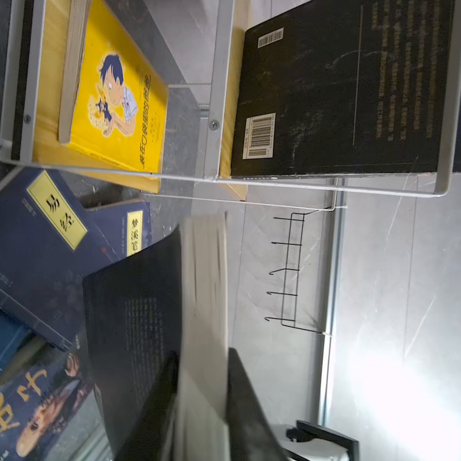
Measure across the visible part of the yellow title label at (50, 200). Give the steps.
Physical size ≈ 8.7 cm
Opposite edges: (35, 179), (79, 241)
Size in the image = √((79 - 35)² + (241 - 179)²) = 76 px
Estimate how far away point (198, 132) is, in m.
0.882
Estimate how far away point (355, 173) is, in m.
0.201
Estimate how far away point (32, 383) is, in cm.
28.1
